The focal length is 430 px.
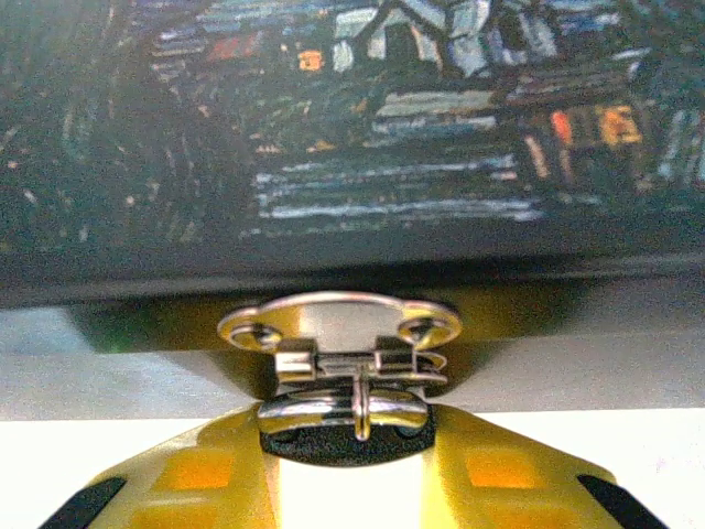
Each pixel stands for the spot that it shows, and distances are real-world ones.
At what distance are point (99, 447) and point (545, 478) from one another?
266 millimetres

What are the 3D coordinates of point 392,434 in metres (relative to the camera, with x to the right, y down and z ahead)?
(0.008, 0.029, 0.075)

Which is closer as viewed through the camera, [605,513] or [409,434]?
[605,513]

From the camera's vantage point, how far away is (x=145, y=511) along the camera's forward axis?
0.057 meters

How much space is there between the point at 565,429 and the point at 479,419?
17.4cm

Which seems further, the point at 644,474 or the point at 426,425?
the point at 644,474

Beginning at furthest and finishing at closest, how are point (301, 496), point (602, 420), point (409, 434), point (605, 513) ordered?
point (301, 496), point (602, 420), point (409, 434), point (605, 513)

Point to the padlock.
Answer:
(350, 414)

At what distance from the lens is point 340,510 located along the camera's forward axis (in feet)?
0.796

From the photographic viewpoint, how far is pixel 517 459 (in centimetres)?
6.8

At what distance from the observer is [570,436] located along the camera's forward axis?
22.1 cm

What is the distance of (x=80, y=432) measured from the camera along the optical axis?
249 mm

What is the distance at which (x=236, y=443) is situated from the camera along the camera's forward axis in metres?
0.073

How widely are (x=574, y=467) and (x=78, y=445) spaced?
0.278 m

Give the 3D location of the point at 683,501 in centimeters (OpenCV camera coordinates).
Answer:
(17.5, 12.2, 22.2)

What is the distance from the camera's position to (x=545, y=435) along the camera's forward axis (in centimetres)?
22.1

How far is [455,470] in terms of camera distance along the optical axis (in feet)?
0.210

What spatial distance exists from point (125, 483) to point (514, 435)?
0.204 feet

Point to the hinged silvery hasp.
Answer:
(339, 326)
